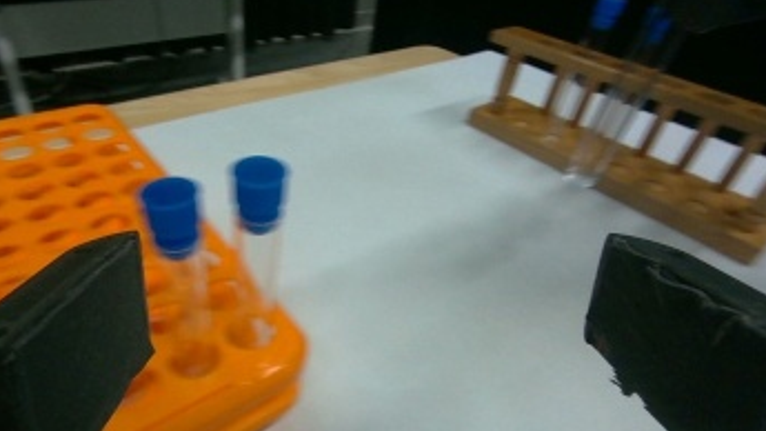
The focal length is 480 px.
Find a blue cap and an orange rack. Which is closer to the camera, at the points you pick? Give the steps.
Blue cap: at (260, 172), depth ≈ 13.8 cm
Orange rack: at (12, 187), depth ≈ 23.9 cm
Comparison: 13.8 < 23.9
Closer: blue cap
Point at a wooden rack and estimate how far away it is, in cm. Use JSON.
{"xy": [731, 221], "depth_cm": 33.4}
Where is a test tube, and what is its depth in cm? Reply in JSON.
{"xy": [169, 196], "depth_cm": 12.9}
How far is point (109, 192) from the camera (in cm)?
24.4
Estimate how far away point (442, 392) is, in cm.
22.4
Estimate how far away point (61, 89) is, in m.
1.802
